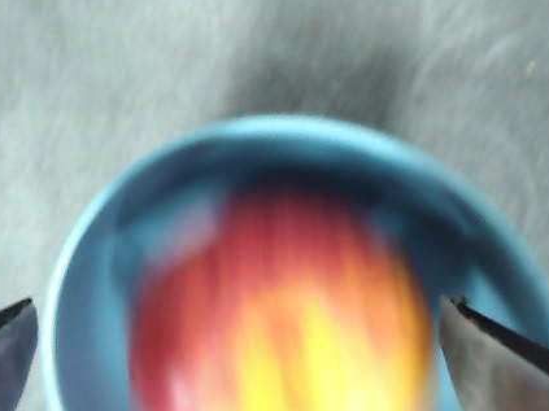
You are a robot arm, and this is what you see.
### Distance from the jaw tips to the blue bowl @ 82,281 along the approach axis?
Estimated 1.7cm.

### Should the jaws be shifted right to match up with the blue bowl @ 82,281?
no

